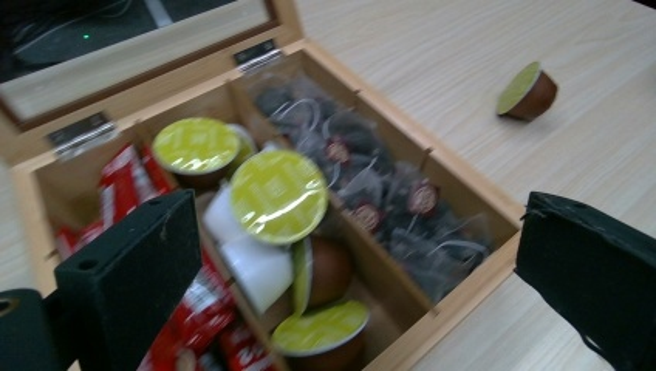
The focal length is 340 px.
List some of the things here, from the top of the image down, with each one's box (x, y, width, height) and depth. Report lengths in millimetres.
- wooden box: [0, 0, 523, 371], 215 mm
- tea bag: [248, 73, 46, 44], 262 mm
- tea bag: [289, 73, 54, 48], 257 mm
- tea bag: [269, 99, 51, 46], 241 mm
- tea bag: [322, 111, 73, 64], 234 mm
- tea bag: [296, 128, 40, 56], 226 mm
- white plastic creamer cup: [260, 141, 23, 12], 226 mm
- red candy wrapper: [141, 145, 32, 50], 210 mm
- red candy wrapper: [101, 145, 55, 84], 191 mm
- tea bag: [337, 158, 48, 75], 212 mm
- tea bag: [381, 162, 68, 82], 209 mm
- white plastic creamer cup: [203, 184, 45, 60], 211 mm
- tea bag: [433, 213, 59, 36], 196 mm
- tea bag: [390, 216, 99, 87], 189 mm
- red candy wrapper: [76, 221, 29, 29], 184 mm
- red candy wrapper: [56, 227, 23, 34], 171 mm
- white plastic creamer cup: [218, 235, 74, 79], 183 mm
- red candy wrapper: [139, 250, 98, 121], 162 mm
- red candy wrapper: [218, 322, 57, 49], 175 mm

